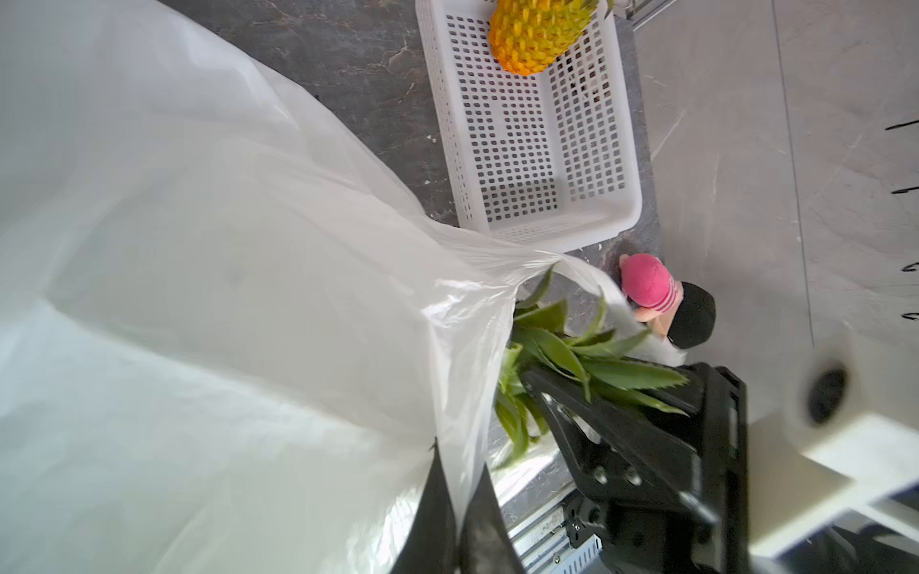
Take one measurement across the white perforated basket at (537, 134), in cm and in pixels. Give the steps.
Real size ≈ 24.7 cm
Edge pixels: (441, 133), (627, 102)
Size in pixels = √((627 − 441)² + (133 − 102)²) = 189 px
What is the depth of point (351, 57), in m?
0.355
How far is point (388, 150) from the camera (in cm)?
37.2
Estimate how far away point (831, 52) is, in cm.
45.9
